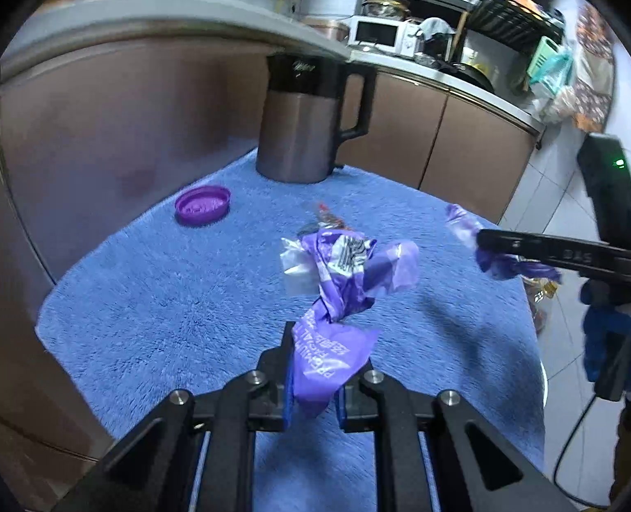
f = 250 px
[request] How big is the depth gap between the surface at (343,211) and the blue towel @ (154,297)? Roughly is fine.
[reply] I'd say 0.17 meters.
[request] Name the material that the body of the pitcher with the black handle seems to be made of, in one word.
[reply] Metal
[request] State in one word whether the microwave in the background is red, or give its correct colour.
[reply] White
[request] Give me the depth of the surface at (377,180). Roughly is fine.
[reply] 0.51 meters or so.
[request] camera distance: the crumpled purple wrapper @ (342,282) less than the black handle @ (365,103)? Reply YES or NO.
[reply] YES
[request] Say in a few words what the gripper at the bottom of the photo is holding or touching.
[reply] A crumpled purple wrapper
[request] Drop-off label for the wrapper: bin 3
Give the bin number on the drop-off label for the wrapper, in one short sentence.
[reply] The wrapper should go in bin 3.
[request] From the camera, how far is the purple lid @ (201,203)? Roughly is fine.
[reply] About 0.35 meters.
